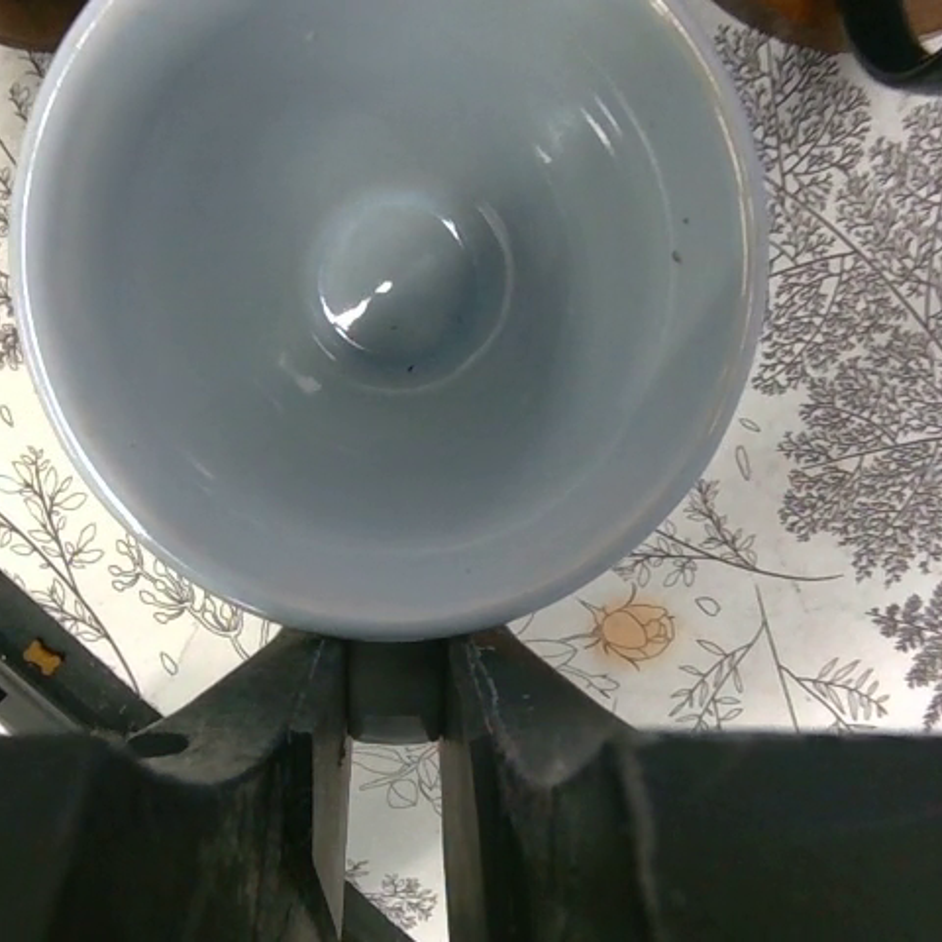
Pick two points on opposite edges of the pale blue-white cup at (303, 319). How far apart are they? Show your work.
Actual size ≈ 8.1 cm
Endpoints: (20, 319), (760, 319)
Size in pixels = 760 - 20 = 740 px
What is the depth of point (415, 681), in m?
0.114
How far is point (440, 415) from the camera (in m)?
0.120
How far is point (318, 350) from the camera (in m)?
0.123
